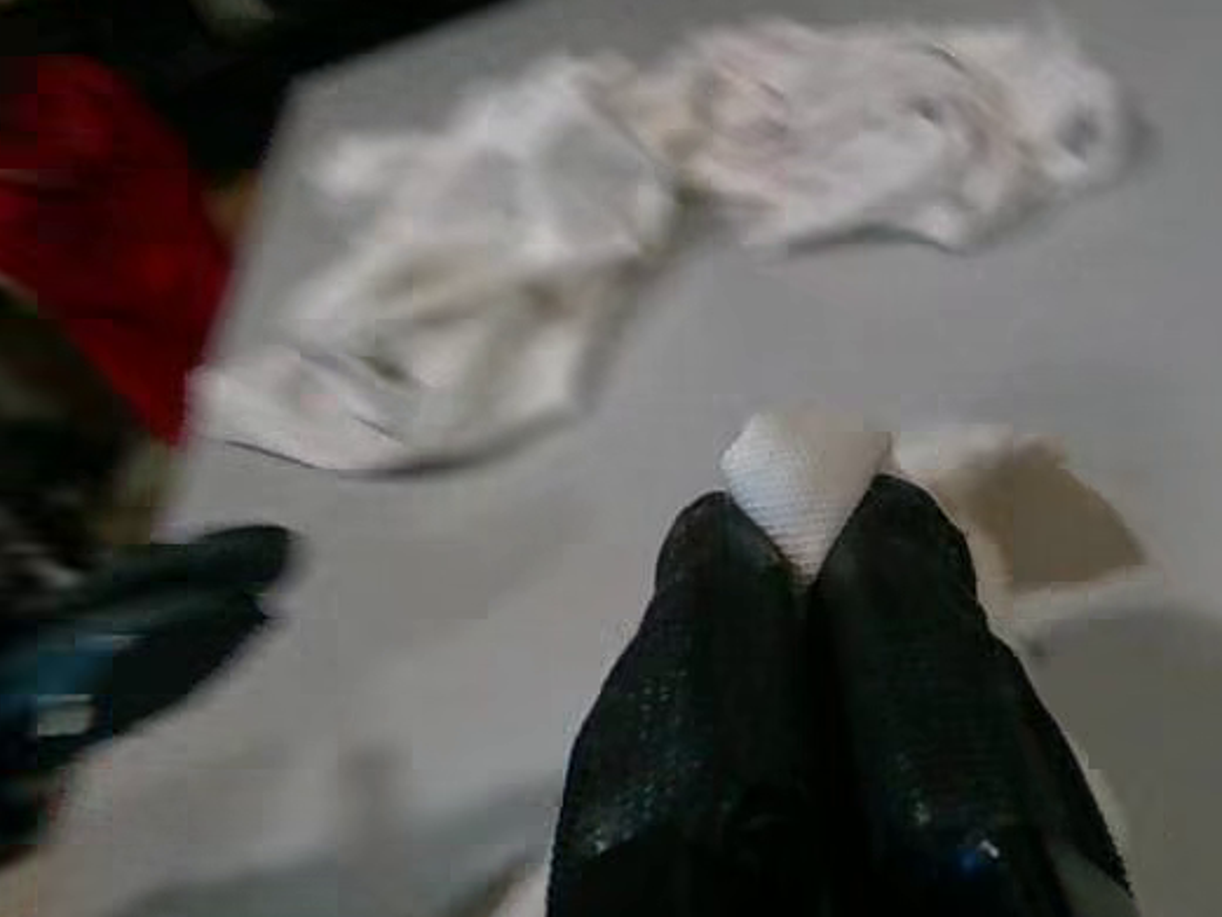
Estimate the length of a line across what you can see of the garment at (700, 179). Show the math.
Physical span ~ 51.1 cm
Opposite edges: (203, 385), (1064, 30)
Span in the image = sqrt((1064 - 203)**2 + (385 - 30)**2) = 931 px
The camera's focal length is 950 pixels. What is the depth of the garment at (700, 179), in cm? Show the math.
Distance from the camera = focal length * physical span / span in the image = 950 * 51.1 / 931 = 52.1 cm
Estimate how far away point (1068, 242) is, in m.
0.427
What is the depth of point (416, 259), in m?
0.472
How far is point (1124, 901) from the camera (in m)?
0.055
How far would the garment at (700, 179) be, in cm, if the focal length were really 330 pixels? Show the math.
Distance from the camera = focal length * physical span / span in the image = 330 * 51.1 / 931 = 18.1 cm
